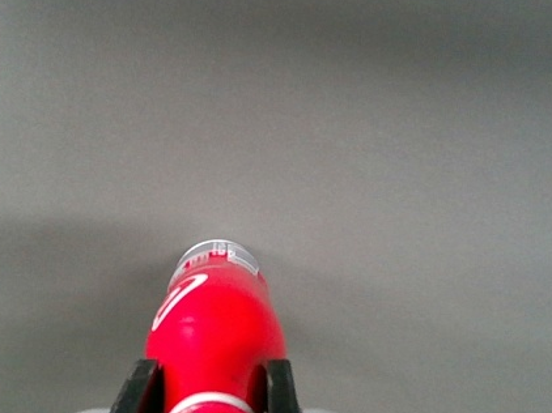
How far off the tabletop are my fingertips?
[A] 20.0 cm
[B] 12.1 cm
B
